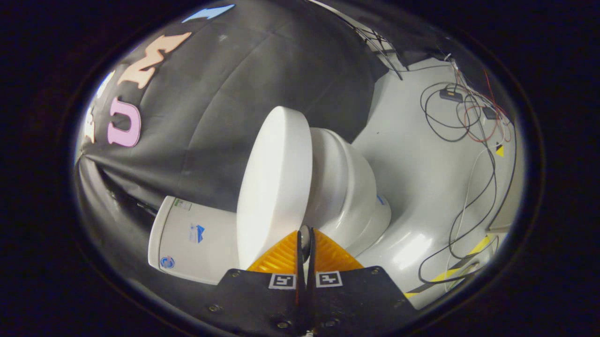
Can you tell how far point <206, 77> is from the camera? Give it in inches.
9.8 in
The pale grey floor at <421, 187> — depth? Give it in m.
0.289 m
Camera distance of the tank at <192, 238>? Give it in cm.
39.9 cm
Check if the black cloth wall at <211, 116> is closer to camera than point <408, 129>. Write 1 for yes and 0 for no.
1
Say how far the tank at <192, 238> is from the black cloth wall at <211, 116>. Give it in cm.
47.6 cm
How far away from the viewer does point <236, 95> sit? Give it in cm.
31.3 cm
